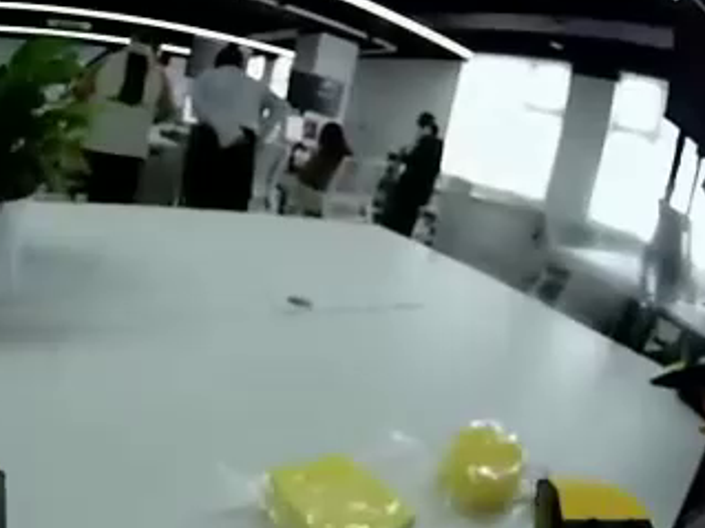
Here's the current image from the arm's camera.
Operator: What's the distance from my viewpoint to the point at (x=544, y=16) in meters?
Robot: 3.78 m
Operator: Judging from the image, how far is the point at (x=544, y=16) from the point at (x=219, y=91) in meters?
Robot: 3.32 m
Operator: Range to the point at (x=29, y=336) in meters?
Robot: 0.40 m
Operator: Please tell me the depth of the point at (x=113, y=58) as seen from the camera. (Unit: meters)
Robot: 2.23 m
